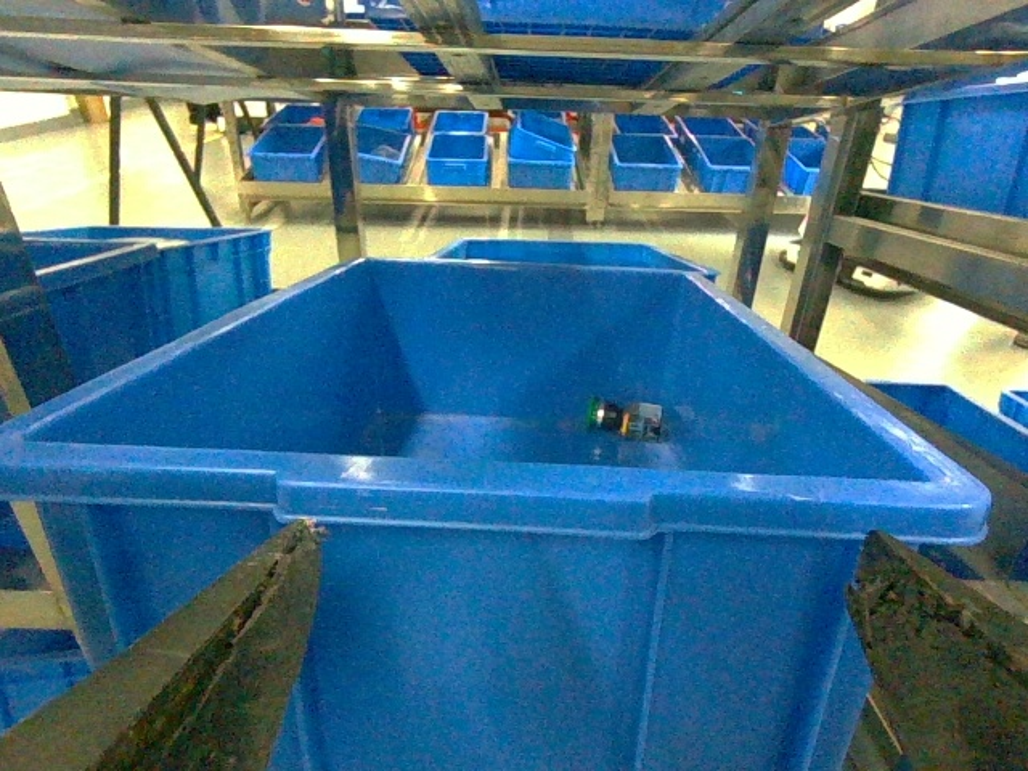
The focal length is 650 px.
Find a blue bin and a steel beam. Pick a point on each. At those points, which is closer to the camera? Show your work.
Blue bin: pixel (595, 595), depth ≈ 22.9 cm
Steel beam: pixel (855, 129), depth ≈ 90.3 cm
Comparison: 22.9 < 90.3
Answer: blue bin
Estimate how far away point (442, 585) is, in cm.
23.0
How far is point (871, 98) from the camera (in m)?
0.787
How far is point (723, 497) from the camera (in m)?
0.206
